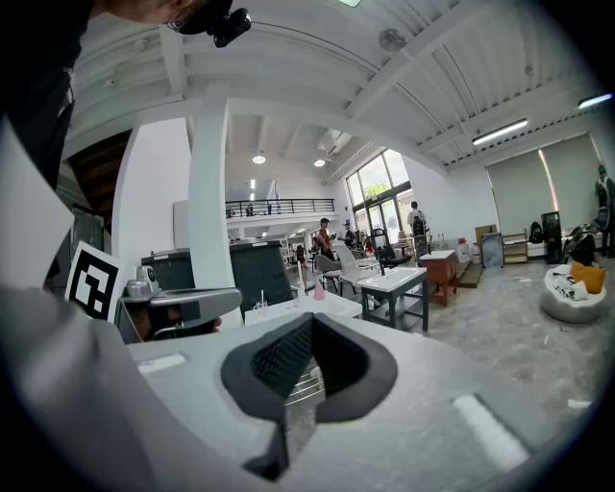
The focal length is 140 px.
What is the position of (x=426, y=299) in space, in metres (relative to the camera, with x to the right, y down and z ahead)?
(1.316, 0.638, 1.340)

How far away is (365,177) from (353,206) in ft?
5.21

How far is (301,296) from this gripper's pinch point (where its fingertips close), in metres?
1.07

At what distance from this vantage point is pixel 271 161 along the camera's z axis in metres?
6.58

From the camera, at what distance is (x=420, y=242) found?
3.09m

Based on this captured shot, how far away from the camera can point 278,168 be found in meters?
6.77

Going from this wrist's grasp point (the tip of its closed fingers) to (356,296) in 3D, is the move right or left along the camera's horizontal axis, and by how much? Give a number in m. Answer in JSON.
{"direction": "right", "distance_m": 0.691}

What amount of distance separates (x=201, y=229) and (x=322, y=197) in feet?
24.64

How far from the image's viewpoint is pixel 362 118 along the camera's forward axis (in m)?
1.58

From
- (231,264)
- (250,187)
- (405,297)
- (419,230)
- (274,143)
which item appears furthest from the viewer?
(250,187)

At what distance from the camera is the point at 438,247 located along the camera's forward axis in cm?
315.2

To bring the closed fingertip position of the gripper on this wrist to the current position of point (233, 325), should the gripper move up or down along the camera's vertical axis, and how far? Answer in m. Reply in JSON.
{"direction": "down", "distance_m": 0.454}

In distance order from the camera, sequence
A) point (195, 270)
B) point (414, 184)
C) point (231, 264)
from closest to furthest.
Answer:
1. point (195, 270)
2. point (231, 264)
3. point (414, 184)

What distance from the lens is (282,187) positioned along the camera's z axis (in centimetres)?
693.0

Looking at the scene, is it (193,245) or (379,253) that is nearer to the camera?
(193,245)

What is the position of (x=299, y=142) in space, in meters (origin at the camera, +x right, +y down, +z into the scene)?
(-0.508, -4.515, 5.727)

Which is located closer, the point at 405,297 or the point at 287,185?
the point at 405,297

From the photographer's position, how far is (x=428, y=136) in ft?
6.40

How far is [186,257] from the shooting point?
2.872 ft

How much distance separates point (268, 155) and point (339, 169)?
11.845ft

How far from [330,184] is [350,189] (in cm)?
130.4

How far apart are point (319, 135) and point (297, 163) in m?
2.11

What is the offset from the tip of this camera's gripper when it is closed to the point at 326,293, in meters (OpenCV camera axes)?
(0.143, 0.386, 1.120)

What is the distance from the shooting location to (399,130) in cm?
186.8

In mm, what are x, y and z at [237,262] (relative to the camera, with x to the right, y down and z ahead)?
(-591, 157, 1101)

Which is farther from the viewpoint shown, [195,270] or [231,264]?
[231,264]

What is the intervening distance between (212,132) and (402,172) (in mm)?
6064
